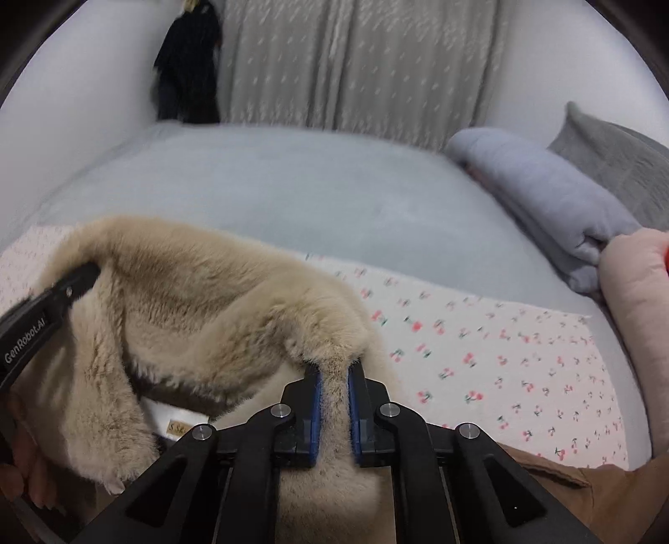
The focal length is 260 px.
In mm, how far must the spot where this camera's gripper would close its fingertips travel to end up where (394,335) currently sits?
108

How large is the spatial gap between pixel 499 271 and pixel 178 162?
2.378ft

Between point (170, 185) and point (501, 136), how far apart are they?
39.68 inches

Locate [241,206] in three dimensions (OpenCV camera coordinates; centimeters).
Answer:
(-14.6, -13.1, 36.2)

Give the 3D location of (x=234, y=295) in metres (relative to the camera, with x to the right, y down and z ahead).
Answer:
(-0.059, 0.002, 0.141)

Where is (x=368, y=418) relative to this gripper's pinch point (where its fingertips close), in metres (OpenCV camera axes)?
(0.009, 0.005, -0.052)

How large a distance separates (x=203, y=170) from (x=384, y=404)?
57.0 cm

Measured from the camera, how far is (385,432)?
73 millimetres

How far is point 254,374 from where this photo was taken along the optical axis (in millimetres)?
130

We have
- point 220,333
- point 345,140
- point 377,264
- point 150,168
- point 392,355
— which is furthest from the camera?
point 345,140

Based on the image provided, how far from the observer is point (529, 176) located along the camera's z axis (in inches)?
18.71

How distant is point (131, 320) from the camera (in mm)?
137

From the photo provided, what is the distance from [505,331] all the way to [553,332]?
0.105 meters

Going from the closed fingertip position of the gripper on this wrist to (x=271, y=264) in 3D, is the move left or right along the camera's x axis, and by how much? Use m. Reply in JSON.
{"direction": "left", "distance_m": 0.038}

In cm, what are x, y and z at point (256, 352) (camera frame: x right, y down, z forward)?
(-4.1, 3.1, 12.7)

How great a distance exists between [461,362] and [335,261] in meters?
0.172

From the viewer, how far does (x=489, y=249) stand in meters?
0.394

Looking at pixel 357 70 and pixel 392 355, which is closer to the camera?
pixel 392 355

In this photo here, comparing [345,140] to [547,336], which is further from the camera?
[345,140]

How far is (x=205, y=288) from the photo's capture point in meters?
0.141

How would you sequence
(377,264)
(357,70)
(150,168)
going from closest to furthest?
(377,264) → (150,168) → (357,70)

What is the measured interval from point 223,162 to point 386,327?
526 mm

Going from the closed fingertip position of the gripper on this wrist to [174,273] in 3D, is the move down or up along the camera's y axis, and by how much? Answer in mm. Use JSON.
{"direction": "up", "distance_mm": 48}

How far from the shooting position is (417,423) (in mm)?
72

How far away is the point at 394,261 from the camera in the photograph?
316mm

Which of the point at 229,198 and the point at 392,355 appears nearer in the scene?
the point at 392,355

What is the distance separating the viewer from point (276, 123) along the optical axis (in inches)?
59.76
